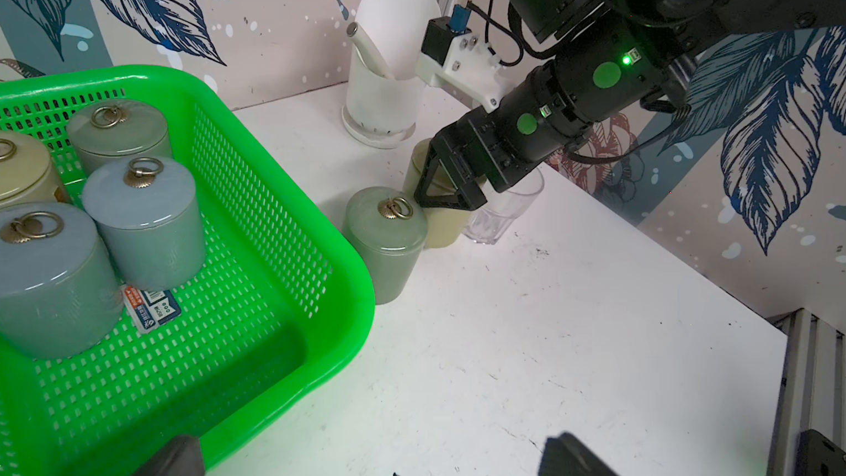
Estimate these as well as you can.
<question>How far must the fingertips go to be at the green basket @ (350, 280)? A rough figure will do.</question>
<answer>7 inches.</answer>
